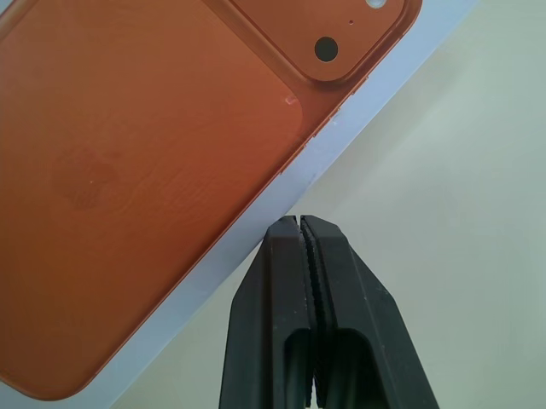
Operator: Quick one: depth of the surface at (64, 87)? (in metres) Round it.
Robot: 0.09 metres
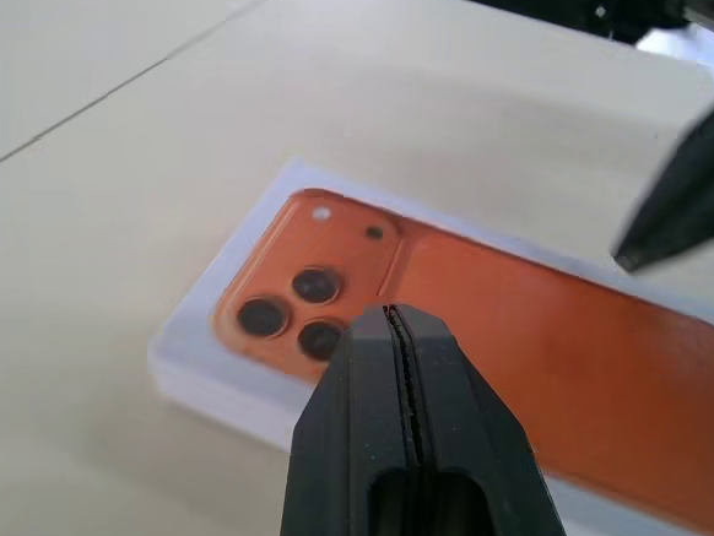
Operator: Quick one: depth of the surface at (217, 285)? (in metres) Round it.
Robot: 0.13 metres
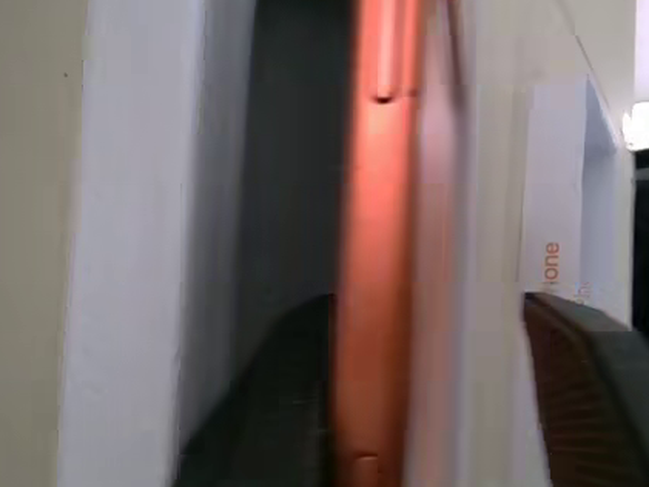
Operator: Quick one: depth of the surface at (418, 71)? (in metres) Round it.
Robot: 0.07 metres
